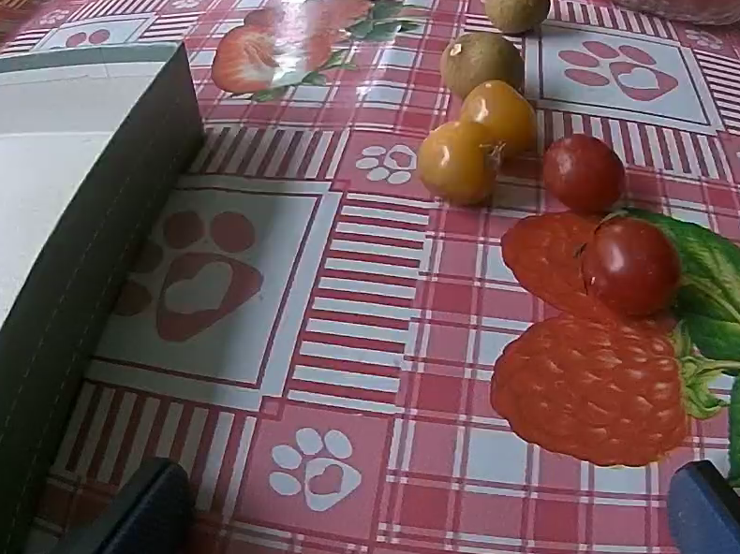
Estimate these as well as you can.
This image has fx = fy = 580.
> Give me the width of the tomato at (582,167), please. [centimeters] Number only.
2.3
